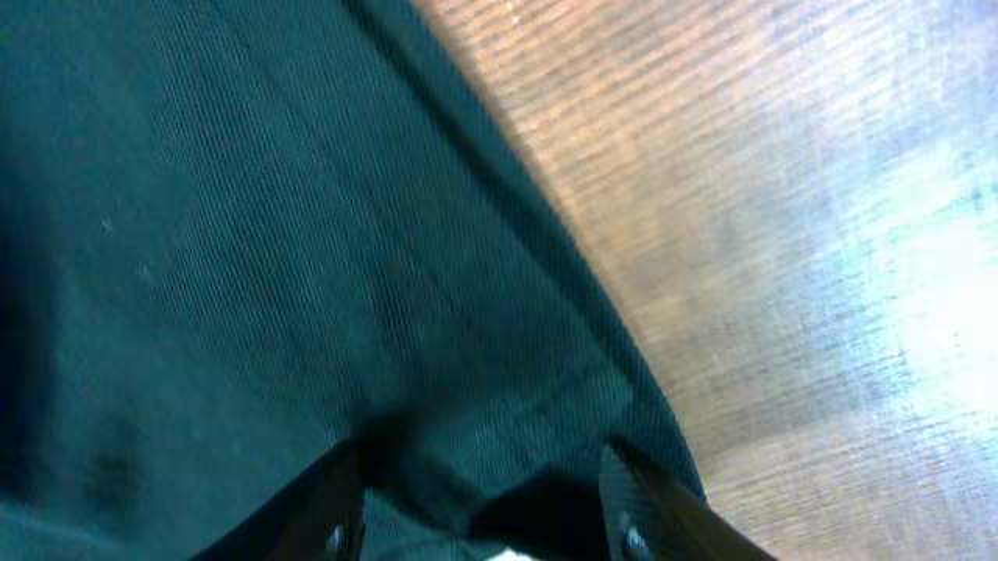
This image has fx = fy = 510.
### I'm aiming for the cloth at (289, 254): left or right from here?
Left

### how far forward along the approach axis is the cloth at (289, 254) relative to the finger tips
10 millimetres

